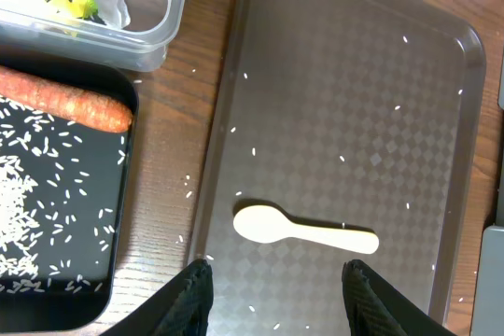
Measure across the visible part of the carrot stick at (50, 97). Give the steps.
Actual size ≈ 2.3 cm
Edges: (46, 112), (55, 82)
Size in the image = √((55 - 46)² + (112 - 82)²) = 31 px
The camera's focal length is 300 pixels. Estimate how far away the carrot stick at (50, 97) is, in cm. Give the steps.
Distance from the camera = focal length × actual size / size in the image = 300 × 2.3 / 31 = 22.3 cm
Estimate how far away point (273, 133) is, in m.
0.291
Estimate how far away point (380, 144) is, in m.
0.330
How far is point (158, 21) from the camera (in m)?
0.257
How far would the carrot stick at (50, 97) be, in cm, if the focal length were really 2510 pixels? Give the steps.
Distance from the camera = focal length × actual size / size in the image = 2510 × 2.3 / 31 = 186.2 cm
